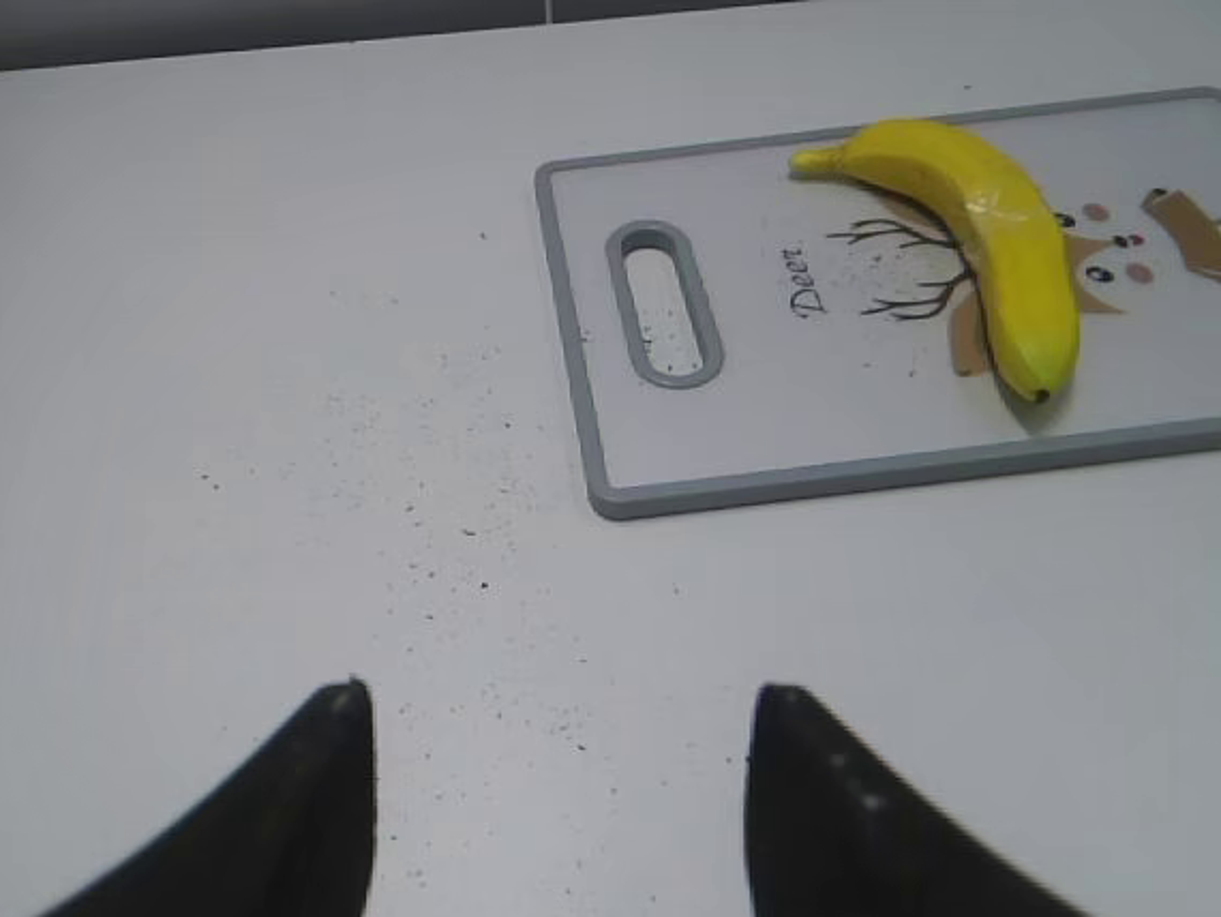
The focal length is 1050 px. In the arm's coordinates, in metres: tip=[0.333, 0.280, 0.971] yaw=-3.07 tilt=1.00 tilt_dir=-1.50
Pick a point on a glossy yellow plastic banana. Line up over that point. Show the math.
Glossy yellow plastic banana: at (943, 166)
Where the gripper would land: below the image
Offset right in the image ≈ 0.175 m
Offset up in the image ≈ 0.356 m
Image right, in the arm's axes = (cos(yaw), sin(yaw)) = (cos(-3.07), sin(-3.07)) = (-0.997, -0.072)
Image up, in the arm's axes = (-sin(yaw), cos(yaw)) = (0.072, -0.997)
Move = offset right · image right + offset up · image up = 0.175 · (-0.997, -0.072) + 0.356 · (0.072, -0.997) = (-0.149, -0.368) m
Goal = tip + move = (0.333, 0.280) + (-0.149, -0.368) = (0.184, -0.088) m
Distance to move = √((-0.149)² + (-0.368)²) = 0.397 m
Lined up to begin with (within 0.02 m)? 0.397 ≥ 0.02, so no
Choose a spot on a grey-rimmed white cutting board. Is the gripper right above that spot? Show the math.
Grey-rimmed white cutting board: at (832, 395)
Where the gripper would land: below the image
Offset right in the image ≈ 0.115 m
Offset up in the image ≈ 0.243 m
Image right, in the arm's axes = (cos(yaw), sin(yaw)) = (cos(-3.07), sin(-3.07)) = (-0.997, -0.072)
Image up, in the arm's axes = (-sin(yaw), cos(yaw)) = (0.072, -0.997)
Move = offset right · image right + offset up · image up = 0.115 · (-0.997, -0.072) + 0.243 · (0.072, -0.997) = (-0.097, -0.251) m
Goal = tip + move = (0.333, 0.280) + (-0.097, -0.251) = (0.236, 0.029) m
Distance to move = √((-0.097)² + (-0.251)²) = 0.269 m
Lined up (within 0.02 m)? 0.269 ≥ 0.02, so no
